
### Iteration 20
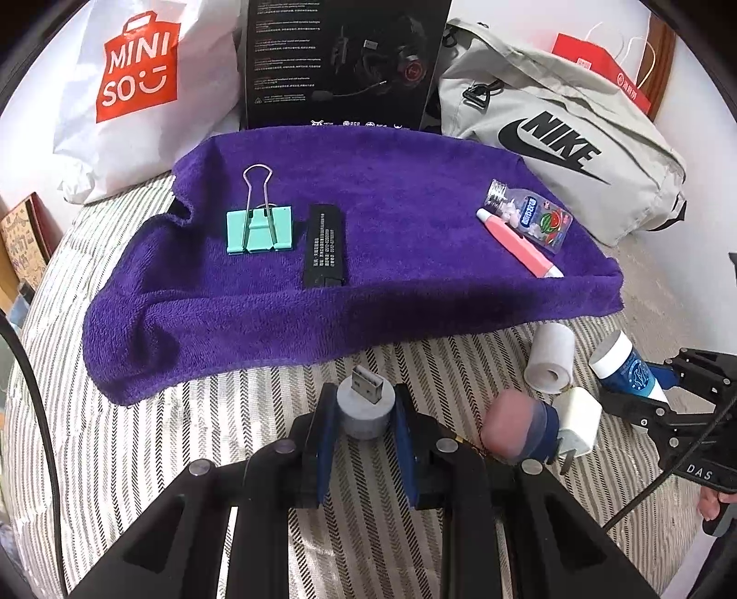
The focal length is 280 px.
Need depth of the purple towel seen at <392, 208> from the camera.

20.4cm

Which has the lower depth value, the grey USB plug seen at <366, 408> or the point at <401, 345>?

the grey USB plug seen at <366, 408>

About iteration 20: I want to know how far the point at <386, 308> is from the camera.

11.9cm


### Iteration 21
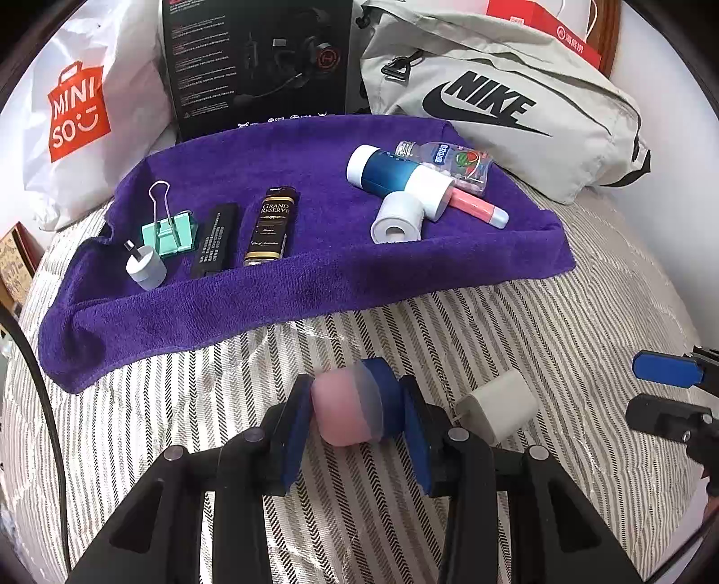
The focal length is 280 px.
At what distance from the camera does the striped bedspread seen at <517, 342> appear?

14.4cm

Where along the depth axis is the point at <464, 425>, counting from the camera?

11.2cm

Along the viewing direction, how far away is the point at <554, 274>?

17.4cm


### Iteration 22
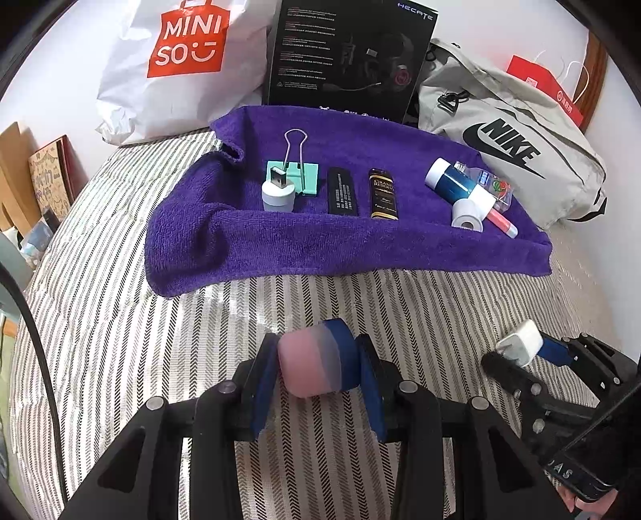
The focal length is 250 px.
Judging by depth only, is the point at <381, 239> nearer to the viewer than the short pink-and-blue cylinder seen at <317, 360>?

no

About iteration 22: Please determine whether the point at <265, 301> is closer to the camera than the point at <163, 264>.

no

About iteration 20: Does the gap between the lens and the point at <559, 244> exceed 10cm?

yes

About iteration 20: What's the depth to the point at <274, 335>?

11.6cm

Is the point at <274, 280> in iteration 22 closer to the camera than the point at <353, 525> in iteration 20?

no

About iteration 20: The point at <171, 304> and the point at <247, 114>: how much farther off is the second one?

13.4cm

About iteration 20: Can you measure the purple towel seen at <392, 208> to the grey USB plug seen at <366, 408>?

15.7cm

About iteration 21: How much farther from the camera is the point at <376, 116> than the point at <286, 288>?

11.7cm

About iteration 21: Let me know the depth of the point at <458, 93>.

21.2cm

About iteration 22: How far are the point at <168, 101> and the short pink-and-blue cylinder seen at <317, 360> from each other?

30.5cm

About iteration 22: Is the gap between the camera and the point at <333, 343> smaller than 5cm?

no

